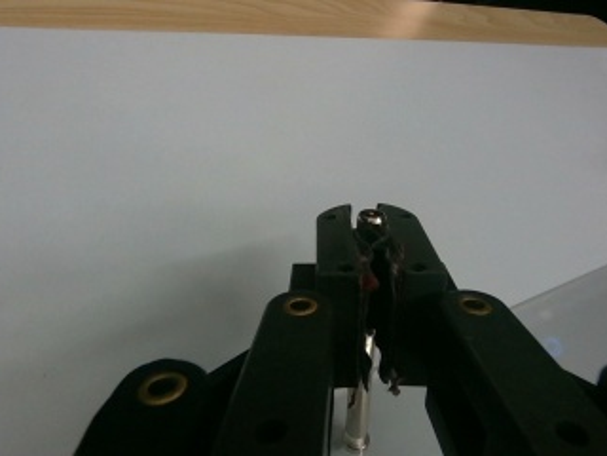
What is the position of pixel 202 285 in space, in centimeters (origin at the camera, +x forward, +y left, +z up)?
(13.5, 3.3, -1.9)

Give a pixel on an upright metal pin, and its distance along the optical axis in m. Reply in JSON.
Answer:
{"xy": [368, 221], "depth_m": 0.100}

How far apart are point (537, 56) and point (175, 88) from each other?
0.943 feet

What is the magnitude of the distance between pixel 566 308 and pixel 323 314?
0.153 m

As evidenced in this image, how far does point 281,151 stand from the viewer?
0.178 metres

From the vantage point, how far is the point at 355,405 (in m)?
0.090

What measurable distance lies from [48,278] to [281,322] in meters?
0.089

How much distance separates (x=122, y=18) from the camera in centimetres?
22.7

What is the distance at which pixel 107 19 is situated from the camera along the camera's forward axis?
223 millimetres

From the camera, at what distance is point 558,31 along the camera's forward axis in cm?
41.9

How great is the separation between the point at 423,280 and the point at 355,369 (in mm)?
22

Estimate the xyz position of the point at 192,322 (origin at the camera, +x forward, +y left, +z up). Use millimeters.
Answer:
(128, 34, -29)

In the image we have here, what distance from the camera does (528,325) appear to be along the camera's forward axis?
0.163 m

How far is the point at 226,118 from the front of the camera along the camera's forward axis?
0.590 feet

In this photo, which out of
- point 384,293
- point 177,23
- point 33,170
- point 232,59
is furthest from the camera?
point 177,23

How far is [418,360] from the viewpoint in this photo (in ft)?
0.266

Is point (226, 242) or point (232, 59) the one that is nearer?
point (226, 242)

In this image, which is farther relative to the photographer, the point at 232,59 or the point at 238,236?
the point at 232,59
